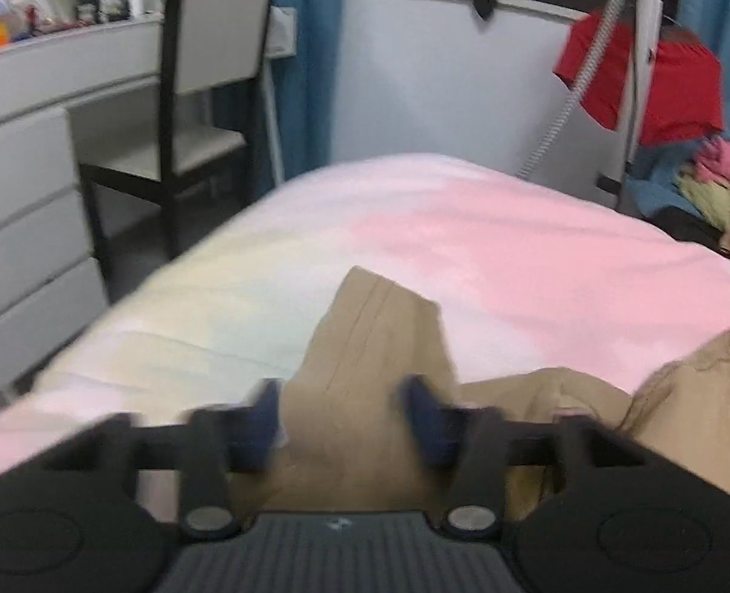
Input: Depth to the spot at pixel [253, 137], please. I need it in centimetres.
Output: 122
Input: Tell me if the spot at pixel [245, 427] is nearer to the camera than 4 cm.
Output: No
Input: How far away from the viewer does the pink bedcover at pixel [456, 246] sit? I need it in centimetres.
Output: 23
